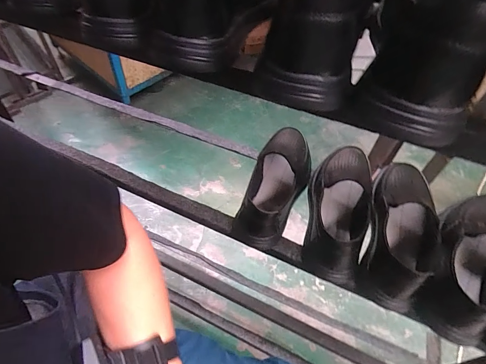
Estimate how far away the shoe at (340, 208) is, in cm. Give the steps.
Opposite edges: (346, 146), (331, 282)
True size across the line of sight ≈ 23.0 cm
Size in pixels = sqrt((346 - 331)^2 + (282 - 146)^2) = 137 px
Focal length ≈ 320 px
Depth = focal length * true size / size in pixels = 320 * 23.0 / 137 = 53.7 cm
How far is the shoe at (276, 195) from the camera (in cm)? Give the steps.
Opposite edges: (298, 130), (253, 247)
True size across the line of sight ≈ 22.1 cm
Size in pixels = sqrt((298 - 253)^2 + (247 - 130)^2) = 125 px
Depth = focal length * true size / size in pixels = 320 * 22.1 / 125 = 56.6 cm
